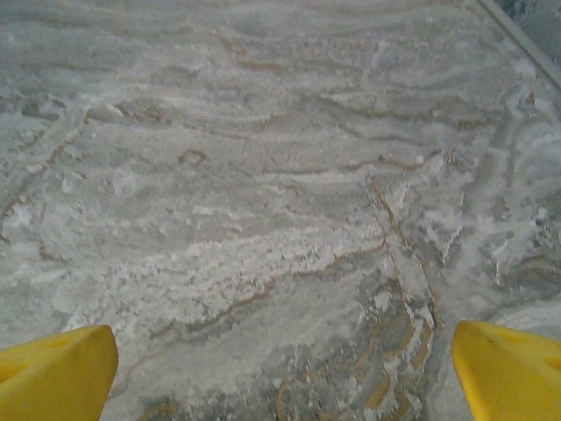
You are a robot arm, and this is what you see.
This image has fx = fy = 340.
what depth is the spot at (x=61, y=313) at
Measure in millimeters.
139 mm
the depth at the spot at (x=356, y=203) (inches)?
6.8 in
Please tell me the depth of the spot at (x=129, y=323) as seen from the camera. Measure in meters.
0.138 m
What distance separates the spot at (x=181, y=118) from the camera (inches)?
8.1 in
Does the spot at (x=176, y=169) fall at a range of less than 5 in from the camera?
No
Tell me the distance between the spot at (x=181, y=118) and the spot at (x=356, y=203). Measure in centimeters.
11.5 cm
